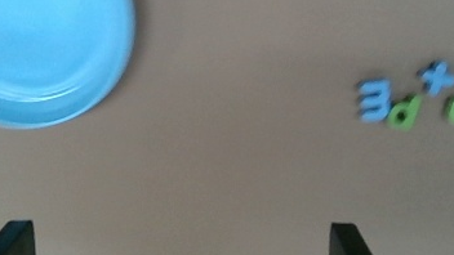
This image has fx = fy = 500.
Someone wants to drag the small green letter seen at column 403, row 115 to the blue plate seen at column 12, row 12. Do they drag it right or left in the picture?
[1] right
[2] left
[2]

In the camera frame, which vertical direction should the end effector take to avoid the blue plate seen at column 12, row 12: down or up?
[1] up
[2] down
[2]

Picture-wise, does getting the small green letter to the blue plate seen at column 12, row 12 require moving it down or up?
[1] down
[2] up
[2]

